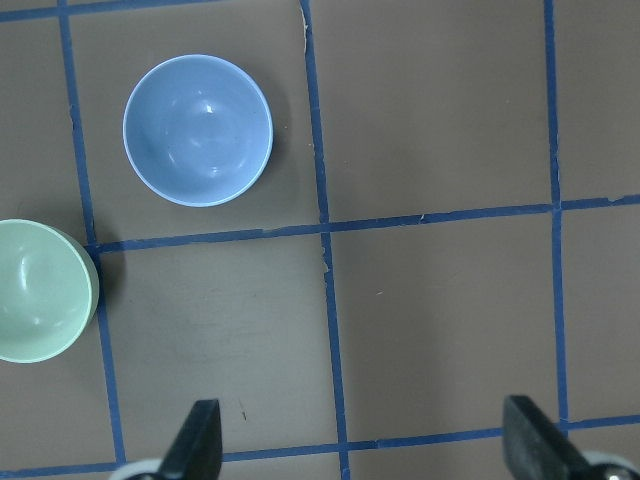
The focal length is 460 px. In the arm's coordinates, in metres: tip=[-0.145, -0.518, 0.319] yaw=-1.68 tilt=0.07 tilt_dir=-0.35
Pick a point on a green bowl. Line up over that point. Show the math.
Green bowl: at (50, 289)
Going straight down, the gripper lands at: (332, 282)
Gap right in the picture ~ -0.291 m
Gap up in the picture ~ 0.000 m
Picture right, in the arm's axes = (cos(yaw), sin(yaw)) = (cos(-1.68), sin(-1.68)) = (-0.109, -0.994)
Picture up, in the arm's axes = (-sin(yaw), cos(yaw)) = (0.994, -0.109)
Move = gap right * picture right + gap up * picture up = -0.291 * (-0.109, -0.994) + 0.000 * (0.994, -0.109) = (0.032, 0.289) m
Target = tip + move = (-0.145, -0.518) + (0.032, 0.289) = (-0.113, -0.229) m
Distance to move = sqrt(0.032**2 + 0.289**2) = 0.291 m
Lined up already (within 0.02 m)? 0.291 >= 0.02, so no
